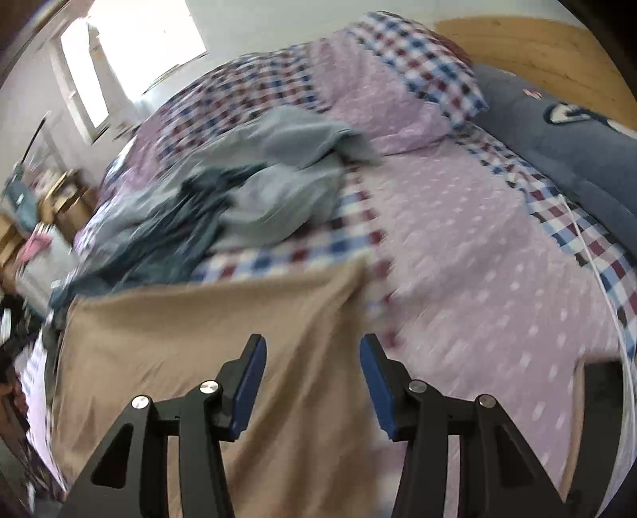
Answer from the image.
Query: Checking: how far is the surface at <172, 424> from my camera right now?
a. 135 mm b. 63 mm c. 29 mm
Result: b
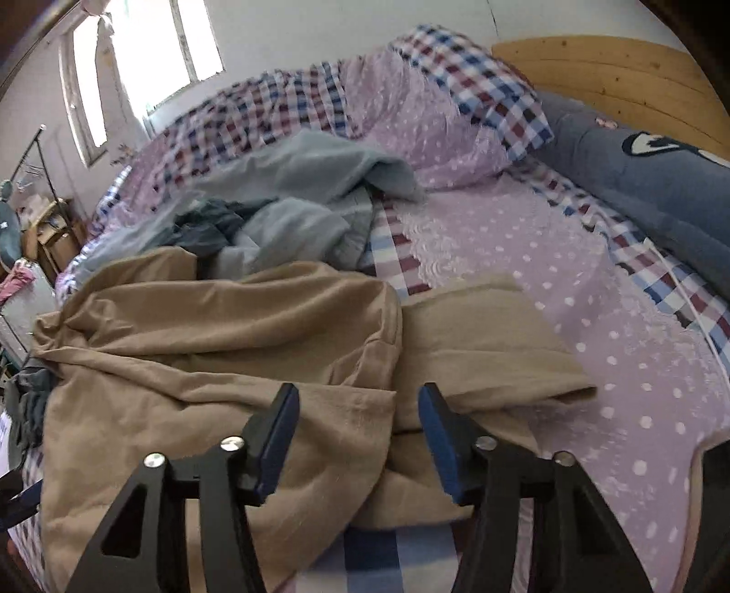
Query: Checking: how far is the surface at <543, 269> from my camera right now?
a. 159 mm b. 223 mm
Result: b
